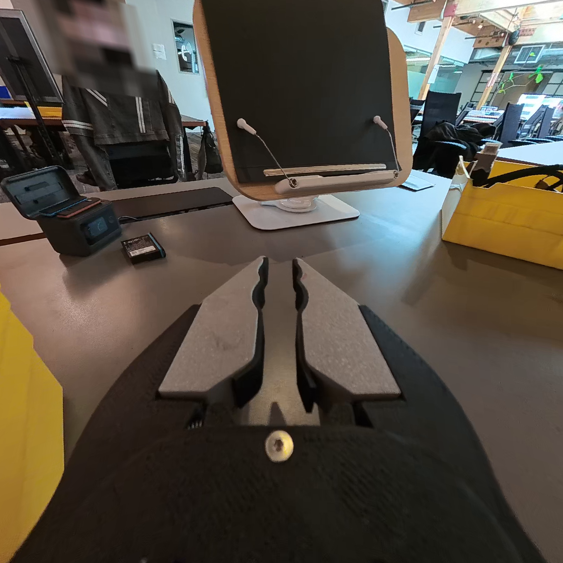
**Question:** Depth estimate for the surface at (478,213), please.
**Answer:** 35.4 centimeters

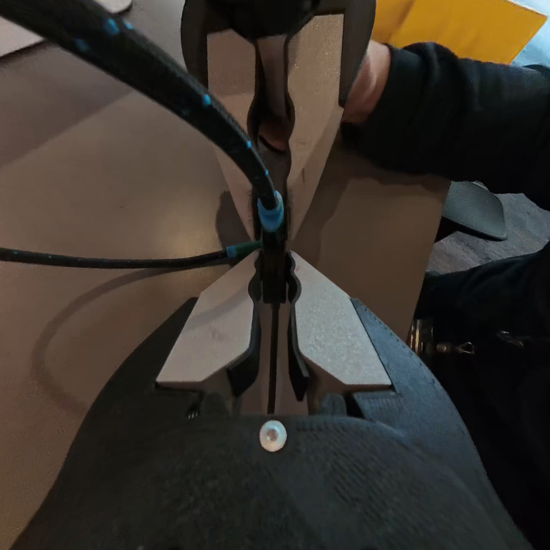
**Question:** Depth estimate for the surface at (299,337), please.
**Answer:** 7.8 centimeters

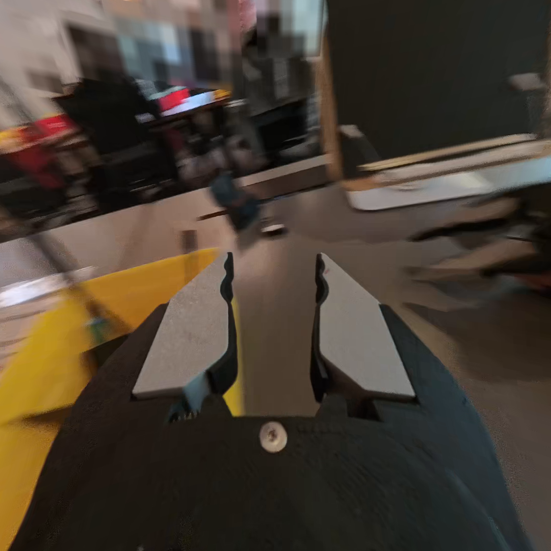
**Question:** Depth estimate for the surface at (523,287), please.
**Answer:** 27.7 centimeters

